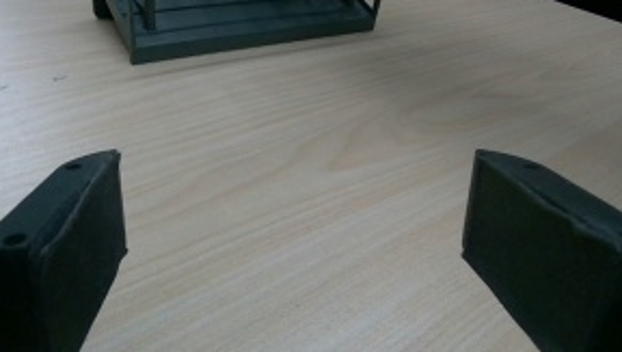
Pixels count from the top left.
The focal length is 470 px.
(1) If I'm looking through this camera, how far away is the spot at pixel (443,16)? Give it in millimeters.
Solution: Roughly 518mm.
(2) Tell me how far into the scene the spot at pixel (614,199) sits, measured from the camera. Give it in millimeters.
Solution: Roughly 286mm.
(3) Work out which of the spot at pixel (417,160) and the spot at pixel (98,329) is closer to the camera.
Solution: The spot at pixel (98,329).
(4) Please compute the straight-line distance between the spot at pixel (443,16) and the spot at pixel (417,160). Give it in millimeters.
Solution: Roughly 300mm.
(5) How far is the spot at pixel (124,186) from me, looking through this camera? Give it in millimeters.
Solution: Roughly 216mm.
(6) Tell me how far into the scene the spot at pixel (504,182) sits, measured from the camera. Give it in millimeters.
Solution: Roughly 92mm.
